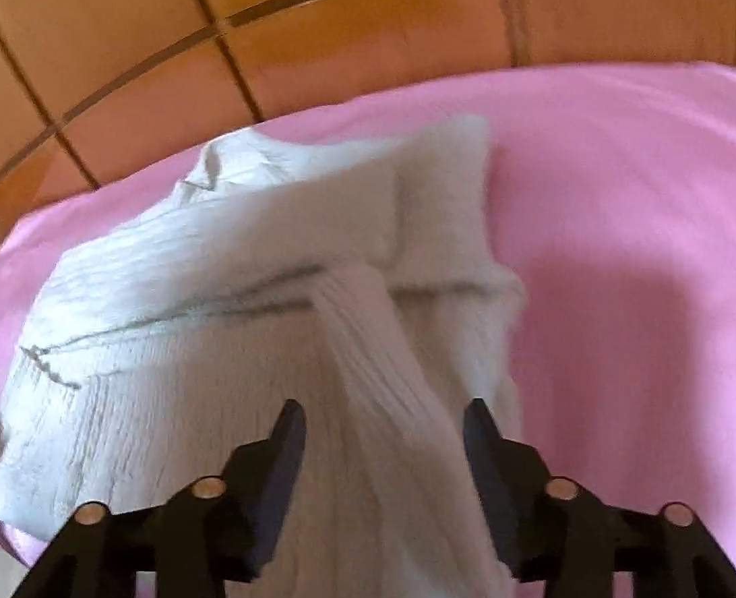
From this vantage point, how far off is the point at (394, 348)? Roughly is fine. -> Around 0.18 m.
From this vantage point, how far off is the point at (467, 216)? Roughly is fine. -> Around 0.23 m.
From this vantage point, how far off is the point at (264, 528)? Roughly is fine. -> Around 0.08 m.
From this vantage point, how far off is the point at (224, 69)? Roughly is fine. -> Around 0.50 m.
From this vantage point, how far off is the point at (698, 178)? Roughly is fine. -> Around 0.22 m.
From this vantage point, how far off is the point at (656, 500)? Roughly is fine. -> Around 0.12 m.
